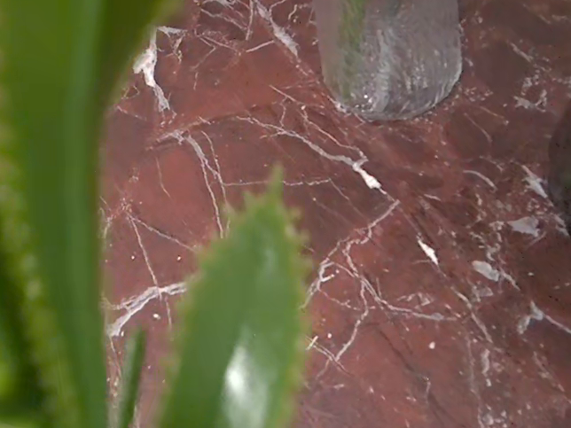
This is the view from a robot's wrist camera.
In terms of depth, which comes first from the camera: the spot at pixel <364, 303> or the spot at pixel <279, 343>?
The spot at pixel <279, 343> sits closer.
Where along the depth axis is the spot at pixel <336, 194>, counting from the camera?
The depth is 394 millimeters.
Estimate the camera's range to the spot at pixel <534, 367>.
The depth is 339 millimeters.
In this image, is the spot at pixel <402, 193> over 200 millimeters away from the camera? (Y/N)
Y
